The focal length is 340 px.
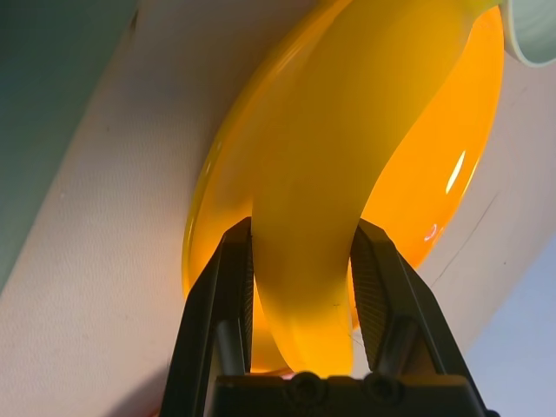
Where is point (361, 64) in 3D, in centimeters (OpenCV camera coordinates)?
(2.3, -3.7, 8.9)

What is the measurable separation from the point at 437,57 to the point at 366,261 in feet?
0.20

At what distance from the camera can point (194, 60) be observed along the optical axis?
10.4cm

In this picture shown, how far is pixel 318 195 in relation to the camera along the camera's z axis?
0.10 m

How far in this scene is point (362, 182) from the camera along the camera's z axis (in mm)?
102

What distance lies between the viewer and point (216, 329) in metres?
0.08

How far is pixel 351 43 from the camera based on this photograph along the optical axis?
0.289ft

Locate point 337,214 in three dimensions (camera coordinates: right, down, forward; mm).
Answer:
(19, 2, 104)

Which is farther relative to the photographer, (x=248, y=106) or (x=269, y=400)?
(x=248, y=106)

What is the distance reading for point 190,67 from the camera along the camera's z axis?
104 mm

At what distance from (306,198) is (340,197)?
1.1 cm

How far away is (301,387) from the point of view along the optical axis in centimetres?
6.2

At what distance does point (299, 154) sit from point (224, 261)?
0.04 m

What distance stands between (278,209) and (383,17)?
0.06 m

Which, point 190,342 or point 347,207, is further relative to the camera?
point 347,207

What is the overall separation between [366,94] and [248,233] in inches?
2.15

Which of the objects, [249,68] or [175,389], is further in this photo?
[249,68]

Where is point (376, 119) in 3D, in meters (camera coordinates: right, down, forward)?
(0.029, -0.025, 0.095)

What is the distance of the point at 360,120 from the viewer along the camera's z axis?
0.311 ft

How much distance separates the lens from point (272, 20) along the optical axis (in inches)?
4.46
